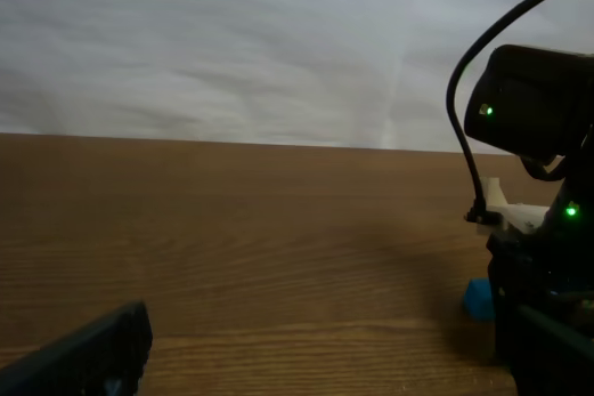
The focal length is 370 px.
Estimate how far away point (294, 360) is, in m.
0.286
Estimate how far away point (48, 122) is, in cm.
56.2
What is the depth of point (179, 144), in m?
0.598
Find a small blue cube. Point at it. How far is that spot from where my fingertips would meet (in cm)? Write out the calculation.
Where the fingertips would meet: at (324, 328), depth ≈ 9.6 cm
Small blue cube: at (477, 298), depth ≈ 34.2 cm
Ahead = object depth − fingertip depth = 34.2 − 9.6 = 24.6 cm
Right of the fingertips ≈ 14.2 cm
Down from the fingertips ≈ 6.3 cm
Straight-line distance = √(ahead² + right² + down²) = √(24.6² + 14.2² + 6.3²) = 29.1 cm
